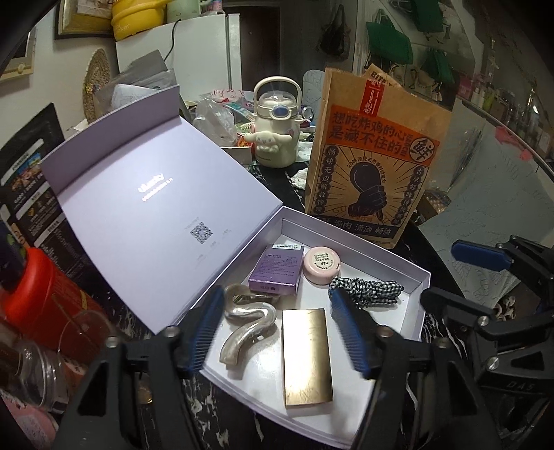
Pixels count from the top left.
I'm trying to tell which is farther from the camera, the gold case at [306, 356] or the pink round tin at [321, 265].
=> pink round tin
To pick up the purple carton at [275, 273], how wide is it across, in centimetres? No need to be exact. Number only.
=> 5
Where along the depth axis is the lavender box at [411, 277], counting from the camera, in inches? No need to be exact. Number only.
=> 9
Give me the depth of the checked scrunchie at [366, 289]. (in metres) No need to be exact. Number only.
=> 0.23
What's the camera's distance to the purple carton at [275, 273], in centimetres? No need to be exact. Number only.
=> 23
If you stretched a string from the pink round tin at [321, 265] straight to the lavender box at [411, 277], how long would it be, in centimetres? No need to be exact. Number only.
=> 12
